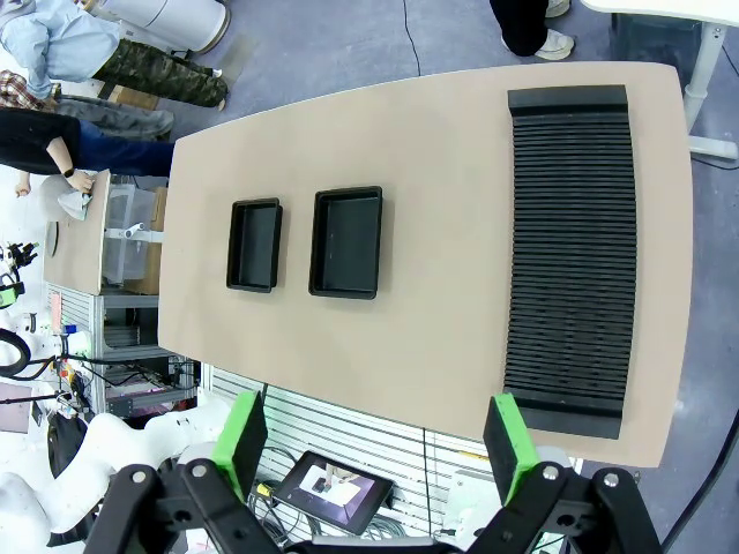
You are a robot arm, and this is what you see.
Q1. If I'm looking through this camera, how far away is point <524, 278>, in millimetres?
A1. The depth is 556 mm.

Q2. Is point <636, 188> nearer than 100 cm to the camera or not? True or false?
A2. True.

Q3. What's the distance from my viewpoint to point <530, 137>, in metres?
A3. It's roughly 0.548 m from the lens.

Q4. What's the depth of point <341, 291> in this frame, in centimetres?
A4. 71.2 cm.

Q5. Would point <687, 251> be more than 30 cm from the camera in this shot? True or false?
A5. True.

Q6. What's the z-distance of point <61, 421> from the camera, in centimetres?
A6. Around 159.5 cm.

